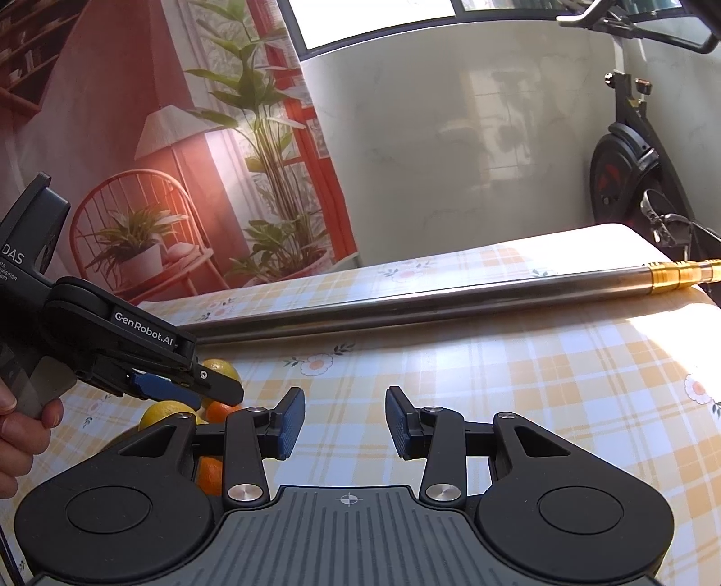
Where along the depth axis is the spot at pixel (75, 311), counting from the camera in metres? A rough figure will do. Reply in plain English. Measured from the camera, the spot at pixel (75, 311) is 0.12 m away.
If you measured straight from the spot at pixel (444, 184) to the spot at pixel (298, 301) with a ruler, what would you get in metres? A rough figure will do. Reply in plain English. Measured point to point, the spot at pixel (444, 184) and the spot at pixel (298, 301) are 1.06 m apart.
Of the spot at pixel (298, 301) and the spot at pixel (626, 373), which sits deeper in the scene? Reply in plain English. Ranking the spot at pixel (298, 301) and the spot at pixel (626, 373) by depth, the farther comes out as the spot at pixel (298, 301).
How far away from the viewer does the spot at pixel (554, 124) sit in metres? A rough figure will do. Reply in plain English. The spot at pixel (554, 124) lies at roughly 0.97 m from the camera.
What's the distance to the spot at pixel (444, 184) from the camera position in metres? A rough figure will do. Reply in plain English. The depth at the spot at pixel (444, 184) is 1.23 m.
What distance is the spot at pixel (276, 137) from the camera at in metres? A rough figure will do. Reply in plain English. The spot at pixel (276, 137) is at a depth of 0.96 m.
